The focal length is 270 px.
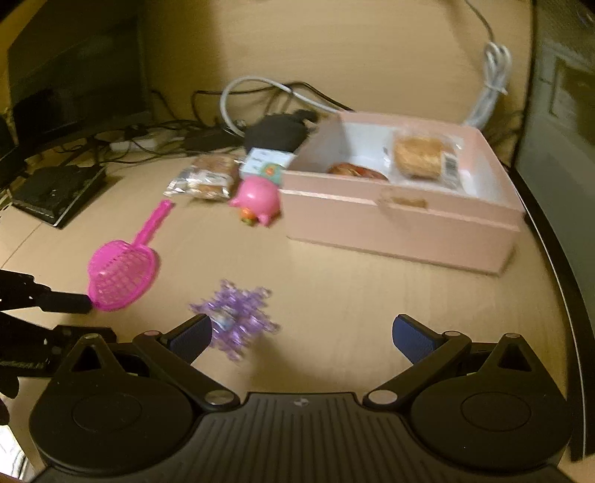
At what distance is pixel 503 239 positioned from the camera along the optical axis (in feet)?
0.578

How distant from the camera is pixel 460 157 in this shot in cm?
31.8

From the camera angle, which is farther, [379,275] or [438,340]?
[379,275]

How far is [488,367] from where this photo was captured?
0.060m

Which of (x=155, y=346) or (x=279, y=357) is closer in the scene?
(x=155, y=346)

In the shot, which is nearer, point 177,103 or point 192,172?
point 192,172

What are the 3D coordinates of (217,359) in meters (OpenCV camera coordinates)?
(-0.059, 0.077, 0.174)

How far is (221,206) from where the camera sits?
313mm

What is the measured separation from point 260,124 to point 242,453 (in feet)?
1.202

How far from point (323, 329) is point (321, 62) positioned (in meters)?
0.389

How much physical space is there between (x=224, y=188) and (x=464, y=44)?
1.294ft

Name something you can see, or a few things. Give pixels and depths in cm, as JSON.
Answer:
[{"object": "snowflake", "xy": [236, 320], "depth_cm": 19.6}, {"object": "box", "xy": [401, 227], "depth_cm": 20.5}]

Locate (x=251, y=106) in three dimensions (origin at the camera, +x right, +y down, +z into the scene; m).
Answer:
(-0.093, -0.254, 0.449)

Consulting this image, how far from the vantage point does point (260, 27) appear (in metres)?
0.344

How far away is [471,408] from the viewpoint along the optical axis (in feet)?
0.151

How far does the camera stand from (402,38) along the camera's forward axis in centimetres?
30.0

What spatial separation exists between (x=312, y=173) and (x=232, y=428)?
188mm

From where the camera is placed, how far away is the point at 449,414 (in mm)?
46
